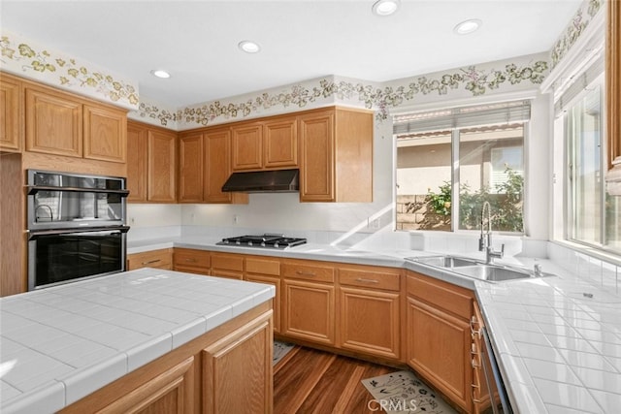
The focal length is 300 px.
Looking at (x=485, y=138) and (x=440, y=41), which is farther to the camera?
(x=485, y=138)

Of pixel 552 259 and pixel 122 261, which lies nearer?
pixel 552 259

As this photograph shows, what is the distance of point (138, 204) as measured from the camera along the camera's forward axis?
3.57 m

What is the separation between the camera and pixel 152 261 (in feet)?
10.4

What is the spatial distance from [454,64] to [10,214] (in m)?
3.76

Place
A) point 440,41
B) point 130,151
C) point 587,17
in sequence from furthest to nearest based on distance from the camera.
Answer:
point 130,151 → point 440,41 → point 587,17

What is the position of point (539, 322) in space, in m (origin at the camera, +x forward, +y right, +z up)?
(1.07, 0.82, -0.42)

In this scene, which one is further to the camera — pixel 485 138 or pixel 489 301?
pixel 485 138

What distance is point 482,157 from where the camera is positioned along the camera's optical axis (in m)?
2.71

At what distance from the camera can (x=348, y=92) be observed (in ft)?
9.51

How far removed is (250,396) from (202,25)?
2.26 meters

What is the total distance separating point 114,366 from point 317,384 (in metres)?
1.79

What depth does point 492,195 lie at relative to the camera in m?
2.66

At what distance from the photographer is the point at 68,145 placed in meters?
2.47

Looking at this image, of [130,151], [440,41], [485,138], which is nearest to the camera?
[440,41]

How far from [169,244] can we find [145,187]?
28.9 inches

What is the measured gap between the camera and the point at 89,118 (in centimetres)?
263

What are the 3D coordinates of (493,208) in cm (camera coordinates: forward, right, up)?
(266, 163, -2)

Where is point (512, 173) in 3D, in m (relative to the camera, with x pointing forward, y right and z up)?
(2.59, 1.76, 0.29)

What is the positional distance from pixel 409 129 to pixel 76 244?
3.13m

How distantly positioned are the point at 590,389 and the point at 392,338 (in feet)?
5.89

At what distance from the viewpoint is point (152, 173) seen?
3527 millimetres

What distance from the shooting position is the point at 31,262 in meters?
2.20
